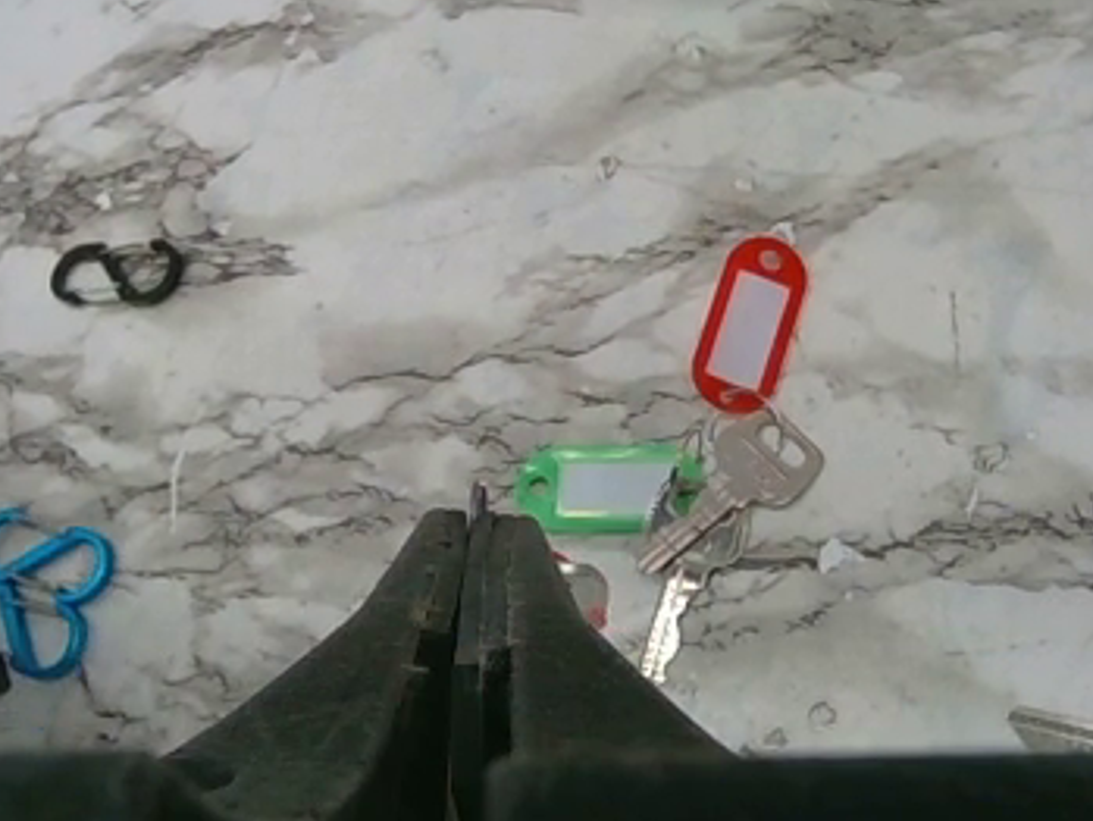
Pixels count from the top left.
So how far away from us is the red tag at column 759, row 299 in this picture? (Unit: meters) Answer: Approximately 0.320m
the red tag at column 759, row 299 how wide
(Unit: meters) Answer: Approximately 0.022m
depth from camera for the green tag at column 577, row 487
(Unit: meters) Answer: Approximately 0.318m
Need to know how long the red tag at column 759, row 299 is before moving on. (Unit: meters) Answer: Approximately 0.049m
